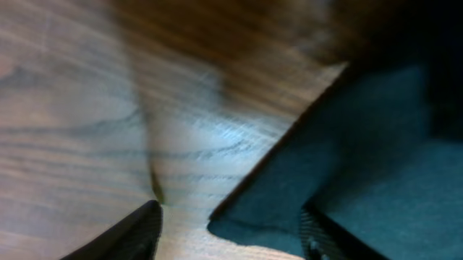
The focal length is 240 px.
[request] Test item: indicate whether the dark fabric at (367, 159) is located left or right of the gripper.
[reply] right
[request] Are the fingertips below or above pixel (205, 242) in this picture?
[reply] above
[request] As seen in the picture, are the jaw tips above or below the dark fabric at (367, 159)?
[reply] below
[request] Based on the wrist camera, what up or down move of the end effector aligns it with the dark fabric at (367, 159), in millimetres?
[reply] up: 32
